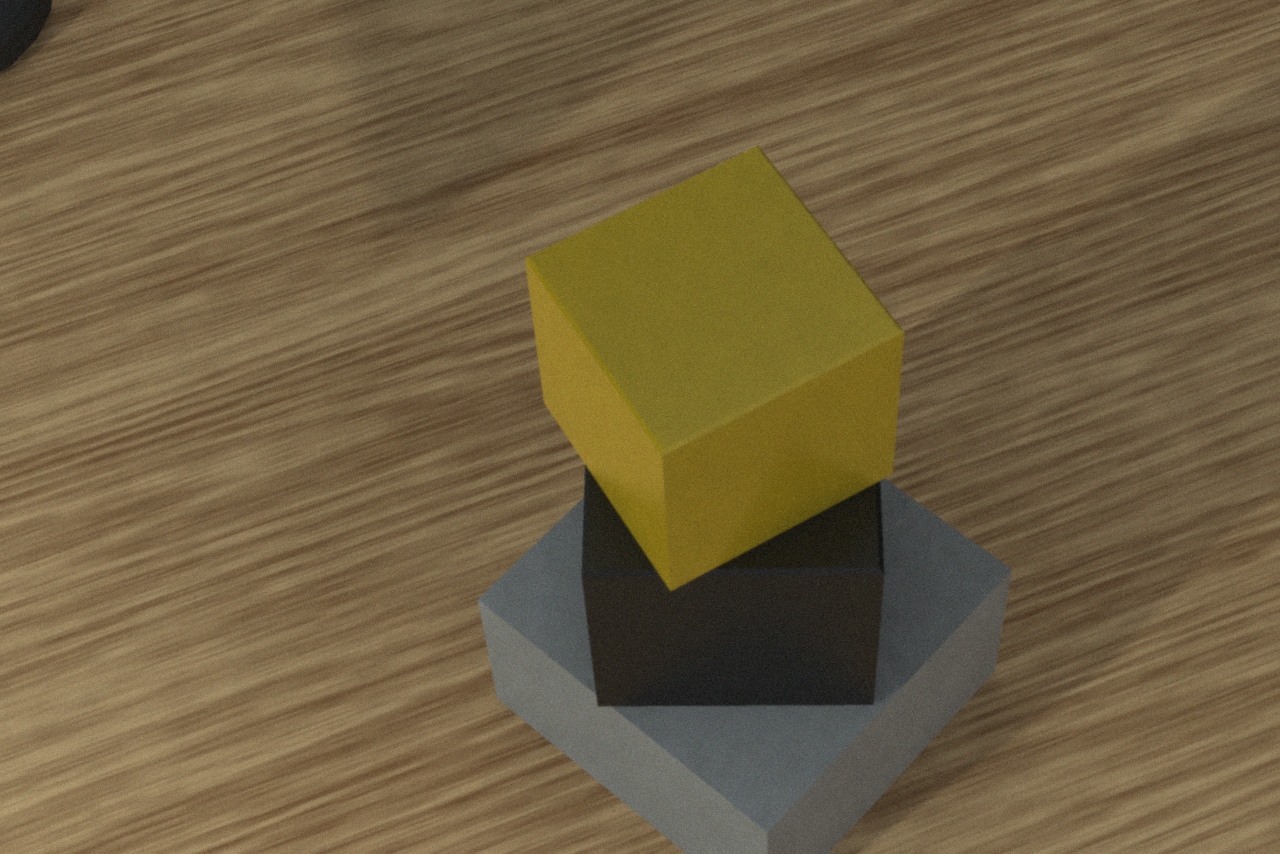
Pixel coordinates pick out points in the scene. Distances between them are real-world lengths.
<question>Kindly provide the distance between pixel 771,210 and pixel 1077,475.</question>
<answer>distance from pixel 771,210 to pixel 1077,475 is roughly 132 millimetres</answer>
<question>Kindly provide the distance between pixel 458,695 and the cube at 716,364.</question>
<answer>distance from pixel 458,695 to the cube at 716,364 is roughly 125 millimetres</answer>
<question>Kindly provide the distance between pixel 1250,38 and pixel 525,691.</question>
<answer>distance from pixel 1250,38 to pixel 525,691 is roughly 207 millimetres</answer>
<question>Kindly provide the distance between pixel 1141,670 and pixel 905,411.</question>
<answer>distance from pixel 1141,670 to pixel 905,411 is roughly 66 millimetres</answer>
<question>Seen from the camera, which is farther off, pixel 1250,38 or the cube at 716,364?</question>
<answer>From the camera's viewpoint, the farther of pixel 1250,38 and the cube at 716,364 is pixel 1250,38.</answer>
